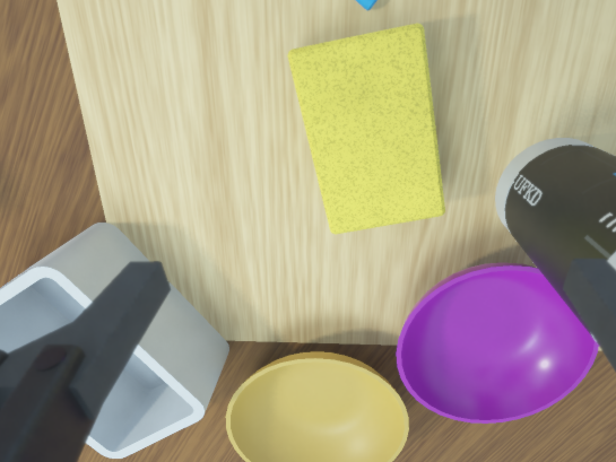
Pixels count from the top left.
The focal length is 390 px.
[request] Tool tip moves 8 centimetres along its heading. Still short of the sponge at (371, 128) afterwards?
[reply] yes
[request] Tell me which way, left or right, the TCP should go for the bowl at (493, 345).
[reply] right
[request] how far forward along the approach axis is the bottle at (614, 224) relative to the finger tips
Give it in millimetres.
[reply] approximately 46 millimetres
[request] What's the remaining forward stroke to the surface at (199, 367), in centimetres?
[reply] approximately 8.0 centimetres
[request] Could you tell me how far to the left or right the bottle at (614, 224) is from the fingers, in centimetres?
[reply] right 9.0 centimetres
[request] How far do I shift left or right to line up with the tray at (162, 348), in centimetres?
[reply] left 11.4 centimetres
